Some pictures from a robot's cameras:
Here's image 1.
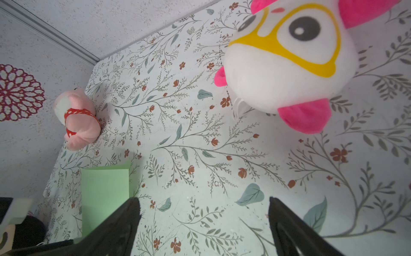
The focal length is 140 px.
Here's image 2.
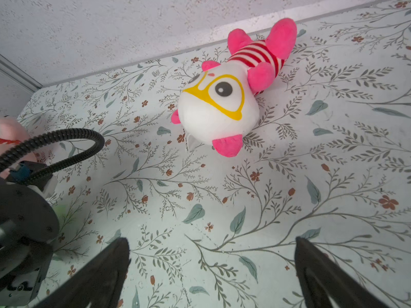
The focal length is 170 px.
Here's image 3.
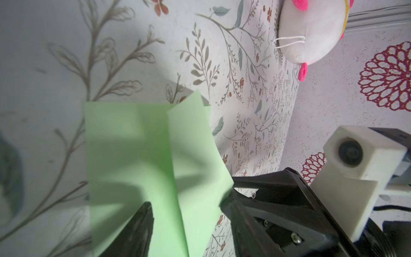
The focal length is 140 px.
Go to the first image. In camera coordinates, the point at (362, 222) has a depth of 12.0 centimetres.
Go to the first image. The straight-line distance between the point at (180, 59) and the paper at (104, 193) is 28.0 centimetres.
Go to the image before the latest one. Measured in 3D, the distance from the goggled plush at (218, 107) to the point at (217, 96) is 1.1 centimetres.
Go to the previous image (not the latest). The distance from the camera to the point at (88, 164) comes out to 35.7 centimetres.
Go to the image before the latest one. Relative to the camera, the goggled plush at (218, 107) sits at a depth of 20.4 centimetres.
